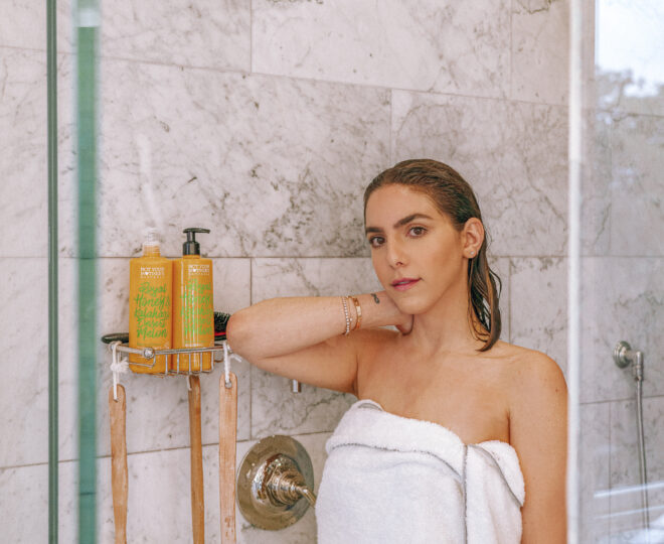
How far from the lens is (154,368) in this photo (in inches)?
44.4

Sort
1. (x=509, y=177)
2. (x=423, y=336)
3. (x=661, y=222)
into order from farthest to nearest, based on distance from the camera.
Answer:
1. (x=423, y=336)
2. (x=509, y=177)
3. (x=661, y=222)

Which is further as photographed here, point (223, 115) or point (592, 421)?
point (223, 115)

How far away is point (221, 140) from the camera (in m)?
1.25

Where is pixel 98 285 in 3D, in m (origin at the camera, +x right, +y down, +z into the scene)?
(-0.23, 0.01, 0.62)

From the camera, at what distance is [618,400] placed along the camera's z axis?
1.31ft

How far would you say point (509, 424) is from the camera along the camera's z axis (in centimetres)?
108

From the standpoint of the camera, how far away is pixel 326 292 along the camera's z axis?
1.34 metres

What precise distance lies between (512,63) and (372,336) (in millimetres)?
614

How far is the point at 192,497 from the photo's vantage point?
3.99ft

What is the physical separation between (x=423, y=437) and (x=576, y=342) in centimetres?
66

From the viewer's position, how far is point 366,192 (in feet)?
4.05

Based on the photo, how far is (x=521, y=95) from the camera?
0.98 meters

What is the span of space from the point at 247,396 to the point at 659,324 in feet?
3.31

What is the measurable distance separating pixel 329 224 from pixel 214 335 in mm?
345

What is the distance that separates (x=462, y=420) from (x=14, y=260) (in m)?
0.74

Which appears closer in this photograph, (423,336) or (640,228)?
(640,228)

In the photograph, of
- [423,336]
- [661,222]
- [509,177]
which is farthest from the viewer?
[423,336]

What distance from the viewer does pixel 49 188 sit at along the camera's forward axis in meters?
0.69

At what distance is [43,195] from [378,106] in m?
0.80

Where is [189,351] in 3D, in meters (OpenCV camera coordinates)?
(-0.25, 0.14, 1.11)

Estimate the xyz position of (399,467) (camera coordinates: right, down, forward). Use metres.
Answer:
(0.12, 0.33, 1.07)
